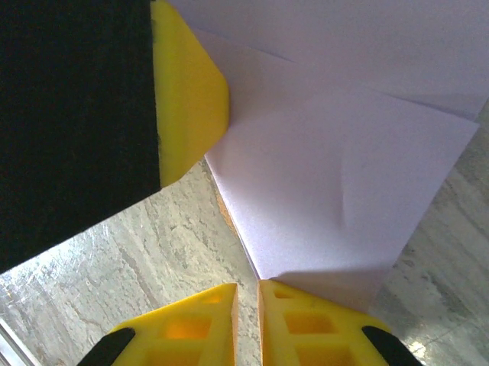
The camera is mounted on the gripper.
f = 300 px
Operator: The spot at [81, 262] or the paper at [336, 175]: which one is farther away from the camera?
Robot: spot at [81, 262]
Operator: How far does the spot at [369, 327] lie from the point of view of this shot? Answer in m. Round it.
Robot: 0.06
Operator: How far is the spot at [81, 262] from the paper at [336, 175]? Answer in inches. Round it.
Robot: 5
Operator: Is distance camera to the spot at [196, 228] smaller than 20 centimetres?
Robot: yes
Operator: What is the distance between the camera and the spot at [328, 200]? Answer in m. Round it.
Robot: 0.08
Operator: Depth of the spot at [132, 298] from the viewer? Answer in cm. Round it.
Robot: 13
